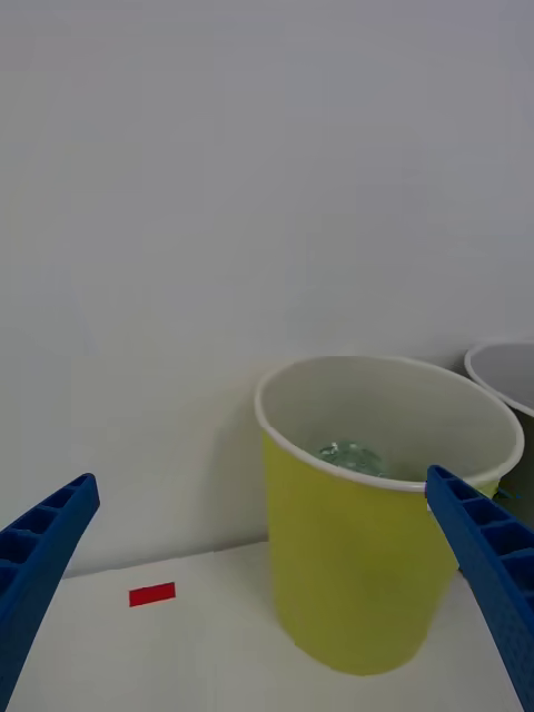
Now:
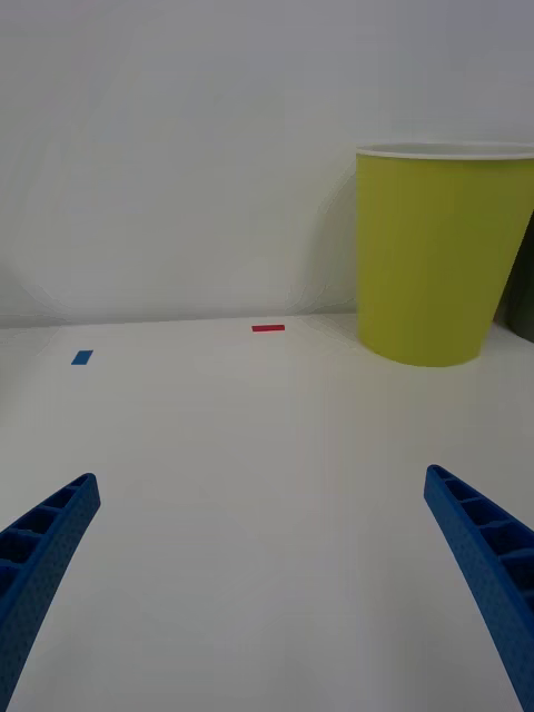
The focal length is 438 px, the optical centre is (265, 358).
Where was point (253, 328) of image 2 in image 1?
[130, 597]
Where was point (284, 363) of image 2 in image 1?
[171, 691]
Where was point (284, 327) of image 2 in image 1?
[174, 590]
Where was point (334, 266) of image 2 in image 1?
[239, 492]
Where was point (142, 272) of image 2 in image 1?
out of view
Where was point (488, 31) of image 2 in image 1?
[413, 240]
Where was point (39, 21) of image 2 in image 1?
out of view
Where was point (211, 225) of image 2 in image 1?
[67, 463]
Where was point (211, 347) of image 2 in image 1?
[65, 655]
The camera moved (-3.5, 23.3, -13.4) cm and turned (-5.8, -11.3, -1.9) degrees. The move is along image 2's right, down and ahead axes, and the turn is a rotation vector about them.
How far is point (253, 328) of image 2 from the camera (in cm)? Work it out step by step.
In image 1: (130, 597)
Lens distortion: small
Without the rotation = (130, 597) rotated by (5.8, 11.3, 1.9) degrees = (218, 531)
Parallax in y = 531 - 328 = 203 px
Pixels from centre = 531 - 358 = 173 px
Depth = (focal length * move down - pixels from centre * move ahead) / parallax = (438 * 23.3 - 173 * (-13.4)) / 203 = (10205.4 - (-2318.2)) / 203 = 12523.6 / 203 = 61.7 cm
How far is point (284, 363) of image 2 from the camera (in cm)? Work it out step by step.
In image 1: (171, 691)
Lens distortion: small
Without the rotation = (171, 691) rotated by (5.8, 11.3, 1.9) degrees = (253, 618)
Parallax in y = 618 - 363 = 255 px
Pixels from centre = 618 - 358 = 260 px
Depth = (focal length * move down - pixels from centre * move ahead) / parallax = (438 * 23.3 - 260 * (-13.4)) / 255 = (10205.4 - (-3484)) / 255 = 13689.4 / 255 = 53.7 cm
